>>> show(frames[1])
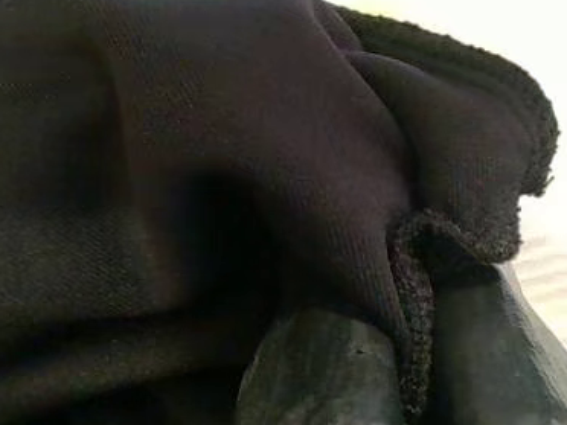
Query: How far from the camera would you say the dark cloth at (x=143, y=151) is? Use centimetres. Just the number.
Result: 7.3
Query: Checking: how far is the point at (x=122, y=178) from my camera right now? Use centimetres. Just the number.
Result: 8.0
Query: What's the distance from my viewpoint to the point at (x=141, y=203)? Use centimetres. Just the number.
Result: 7.6
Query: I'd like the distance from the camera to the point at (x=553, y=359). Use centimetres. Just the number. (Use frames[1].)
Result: 5.9
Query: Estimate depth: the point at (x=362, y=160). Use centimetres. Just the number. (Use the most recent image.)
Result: 6.8
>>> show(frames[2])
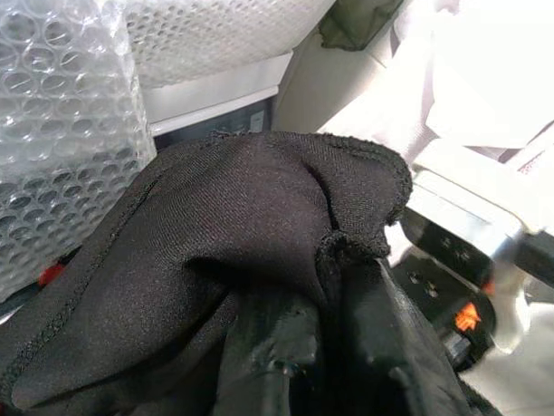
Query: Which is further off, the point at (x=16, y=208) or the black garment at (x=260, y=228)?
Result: point at (x=16, y=208)
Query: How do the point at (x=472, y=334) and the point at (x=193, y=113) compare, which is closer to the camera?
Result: point at (x=472, y=334)
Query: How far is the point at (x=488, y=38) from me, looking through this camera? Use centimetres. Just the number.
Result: 30.0
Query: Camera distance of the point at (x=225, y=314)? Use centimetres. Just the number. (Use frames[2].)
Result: 7.7
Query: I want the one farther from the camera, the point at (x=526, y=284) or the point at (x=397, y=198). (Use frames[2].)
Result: point at (x=526, y=284)
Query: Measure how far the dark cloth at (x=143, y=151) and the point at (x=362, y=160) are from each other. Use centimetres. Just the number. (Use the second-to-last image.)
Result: 2.5
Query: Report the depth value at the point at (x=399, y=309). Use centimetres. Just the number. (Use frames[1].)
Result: 6.2
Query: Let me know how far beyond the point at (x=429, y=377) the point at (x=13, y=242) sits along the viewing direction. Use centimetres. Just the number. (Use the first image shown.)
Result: 2.2
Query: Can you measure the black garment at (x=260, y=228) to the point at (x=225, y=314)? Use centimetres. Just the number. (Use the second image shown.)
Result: 2.3
